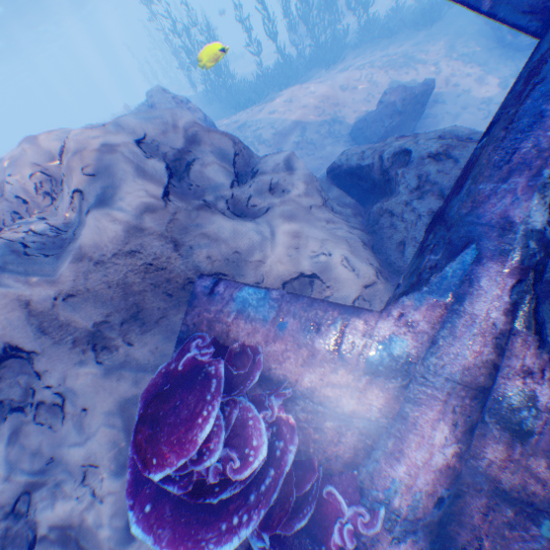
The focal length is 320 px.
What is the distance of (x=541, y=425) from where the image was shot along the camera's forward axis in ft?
8.71

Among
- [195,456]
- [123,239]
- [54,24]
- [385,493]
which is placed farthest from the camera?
[54,24]

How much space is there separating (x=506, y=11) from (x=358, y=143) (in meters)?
7.75

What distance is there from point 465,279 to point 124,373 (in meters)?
4.00

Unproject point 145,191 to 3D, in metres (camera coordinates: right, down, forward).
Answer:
(-1.79, -1.16, 4.22)

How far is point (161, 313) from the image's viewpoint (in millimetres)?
4593

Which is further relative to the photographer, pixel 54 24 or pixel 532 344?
pixel 54 24

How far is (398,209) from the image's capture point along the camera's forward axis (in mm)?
4909

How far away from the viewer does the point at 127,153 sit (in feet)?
14.4

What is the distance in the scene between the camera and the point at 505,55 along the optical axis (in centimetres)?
1227

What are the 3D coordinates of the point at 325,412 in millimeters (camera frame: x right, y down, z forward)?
(459, 1267, 3023)

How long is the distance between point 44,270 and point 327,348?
3.63m

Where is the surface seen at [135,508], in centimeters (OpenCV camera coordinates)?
(-128, 211, 293)

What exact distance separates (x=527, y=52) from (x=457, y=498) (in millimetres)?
16180

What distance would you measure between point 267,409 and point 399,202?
3609 mm

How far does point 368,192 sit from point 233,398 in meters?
5.16

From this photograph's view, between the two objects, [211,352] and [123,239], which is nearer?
[211,352]

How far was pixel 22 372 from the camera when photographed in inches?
154

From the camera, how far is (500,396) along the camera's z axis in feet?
8.81

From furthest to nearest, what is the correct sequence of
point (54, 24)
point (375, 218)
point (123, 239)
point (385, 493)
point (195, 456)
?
point (54, 24) > point (375, 218) > point (123, 239) > point (385, 493) > point (195, 456)

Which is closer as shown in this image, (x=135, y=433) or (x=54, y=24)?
(x=135, y=433)

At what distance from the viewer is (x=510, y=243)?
104 inches

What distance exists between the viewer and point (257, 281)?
443 centimetres
